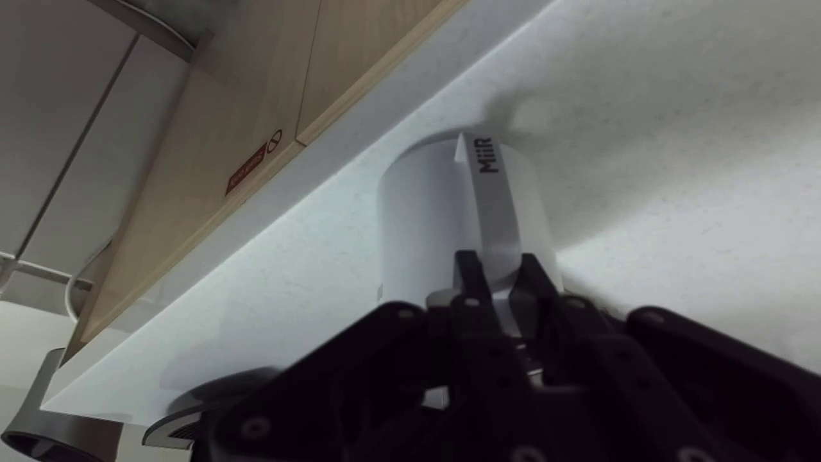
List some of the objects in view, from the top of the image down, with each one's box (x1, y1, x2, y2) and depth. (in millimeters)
wooden cabinet: [81, 0, 466, 342]; 485 mm
black plastic object: [0, 349, 122, 462]; 697 mm

